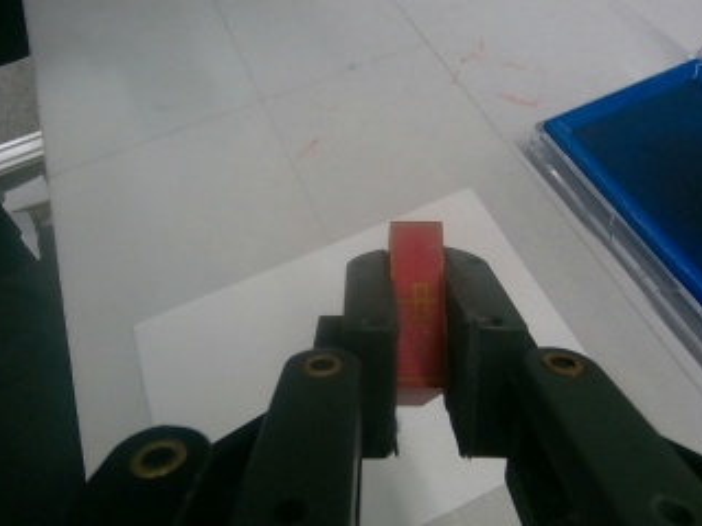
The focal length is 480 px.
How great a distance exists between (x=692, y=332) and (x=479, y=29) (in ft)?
0.591

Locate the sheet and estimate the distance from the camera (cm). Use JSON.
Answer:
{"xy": [257, 338], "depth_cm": 18.0}

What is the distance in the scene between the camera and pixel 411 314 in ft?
0.300

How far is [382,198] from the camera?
0.205m

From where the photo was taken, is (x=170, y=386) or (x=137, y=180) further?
(x=137, y=180)

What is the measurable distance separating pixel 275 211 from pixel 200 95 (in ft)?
0.280

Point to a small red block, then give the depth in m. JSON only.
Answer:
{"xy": [417, 314], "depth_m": 0.092}

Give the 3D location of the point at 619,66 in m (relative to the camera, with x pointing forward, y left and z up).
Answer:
(0.228, -0.133, 0.097)

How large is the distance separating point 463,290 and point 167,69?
0.764ft

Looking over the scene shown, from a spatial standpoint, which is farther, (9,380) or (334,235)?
(9,380)

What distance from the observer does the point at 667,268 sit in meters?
0.162

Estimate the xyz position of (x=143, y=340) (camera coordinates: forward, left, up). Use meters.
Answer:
(0.184, 0.078, -0.030)

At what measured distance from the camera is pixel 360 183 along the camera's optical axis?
0.687ft

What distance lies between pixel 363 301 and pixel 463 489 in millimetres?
96

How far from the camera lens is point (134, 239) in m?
0.206

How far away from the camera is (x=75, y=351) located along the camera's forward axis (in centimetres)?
18.4

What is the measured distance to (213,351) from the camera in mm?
179

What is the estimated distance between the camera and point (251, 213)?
20.7 cm
